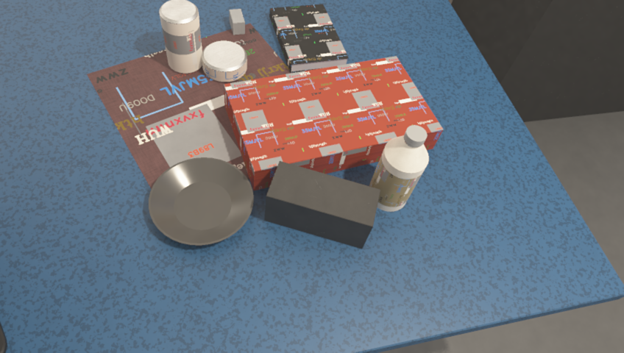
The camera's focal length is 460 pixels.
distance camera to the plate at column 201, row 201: 72.7cm.
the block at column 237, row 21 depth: 93.9cm.
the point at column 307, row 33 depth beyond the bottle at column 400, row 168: 28.9cm.
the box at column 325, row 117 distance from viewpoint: 78.7cm.
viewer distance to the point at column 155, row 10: 97.7cm.
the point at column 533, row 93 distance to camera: 168.2cm.
